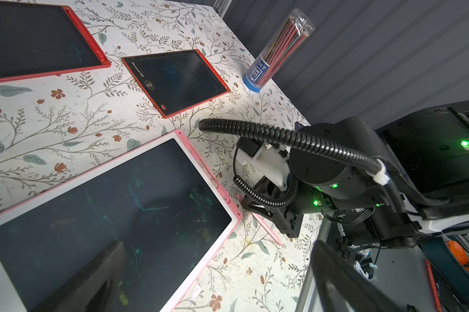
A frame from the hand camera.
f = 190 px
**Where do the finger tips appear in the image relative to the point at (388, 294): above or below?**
Above

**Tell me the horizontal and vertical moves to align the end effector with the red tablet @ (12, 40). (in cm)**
left: 29.7; up: 8.5

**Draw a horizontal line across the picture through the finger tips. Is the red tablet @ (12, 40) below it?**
No

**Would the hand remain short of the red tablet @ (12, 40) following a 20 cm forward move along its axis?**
Yes

